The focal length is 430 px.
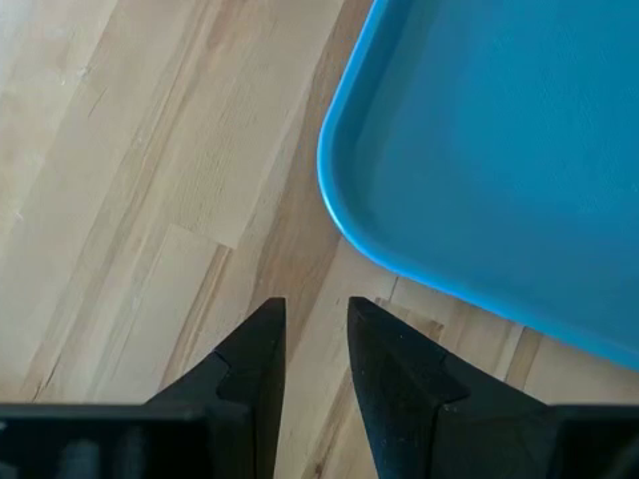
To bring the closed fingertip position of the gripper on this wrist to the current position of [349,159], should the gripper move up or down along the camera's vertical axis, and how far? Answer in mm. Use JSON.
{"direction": "up", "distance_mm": 68}

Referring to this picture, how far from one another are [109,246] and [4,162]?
3.43 inches

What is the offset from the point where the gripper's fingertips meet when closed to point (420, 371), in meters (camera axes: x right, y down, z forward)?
(0.015, 0.001, -0.041)

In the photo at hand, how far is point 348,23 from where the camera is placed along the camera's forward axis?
0.900 feet

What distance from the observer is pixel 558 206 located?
0.272 m

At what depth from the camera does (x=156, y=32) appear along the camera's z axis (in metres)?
0.267

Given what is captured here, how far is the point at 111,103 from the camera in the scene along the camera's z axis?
26.1 centimetres

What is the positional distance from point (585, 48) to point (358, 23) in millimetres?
141

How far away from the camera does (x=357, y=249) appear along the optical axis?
263mm

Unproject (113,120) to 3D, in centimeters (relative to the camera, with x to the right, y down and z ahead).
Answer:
(-12.9, -7.5, 26.1)

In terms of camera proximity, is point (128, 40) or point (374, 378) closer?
point (374, 378)

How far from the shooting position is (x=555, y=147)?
275 mm

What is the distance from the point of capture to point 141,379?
25.0 centimetres

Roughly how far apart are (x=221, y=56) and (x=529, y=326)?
250 millimetres

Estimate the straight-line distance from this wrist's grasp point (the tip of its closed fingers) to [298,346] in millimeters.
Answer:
154

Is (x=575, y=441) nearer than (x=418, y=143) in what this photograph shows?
Yes

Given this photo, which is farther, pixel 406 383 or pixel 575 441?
pixel 406 383

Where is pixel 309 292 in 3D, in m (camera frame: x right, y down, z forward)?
(-0.007, 0.032, 0.260)

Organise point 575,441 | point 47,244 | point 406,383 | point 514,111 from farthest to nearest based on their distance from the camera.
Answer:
1. point 514,111
2. point 47,244
3. point 406,383
4. point 575,441

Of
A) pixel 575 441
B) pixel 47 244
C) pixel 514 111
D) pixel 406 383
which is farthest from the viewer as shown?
pixel 514 111

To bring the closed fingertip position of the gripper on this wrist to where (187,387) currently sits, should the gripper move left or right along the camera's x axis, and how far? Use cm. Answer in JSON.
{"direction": "left", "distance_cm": 2.0}

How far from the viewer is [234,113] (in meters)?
0.266

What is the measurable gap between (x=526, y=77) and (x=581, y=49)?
39 millimetres

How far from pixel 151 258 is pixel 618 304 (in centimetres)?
28.1

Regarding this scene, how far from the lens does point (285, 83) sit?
0.883ft

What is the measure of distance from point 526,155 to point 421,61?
8.6cm

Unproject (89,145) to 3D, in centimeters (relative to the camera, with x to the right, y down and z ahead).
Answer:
(-14.4, -5.9, 25.9)
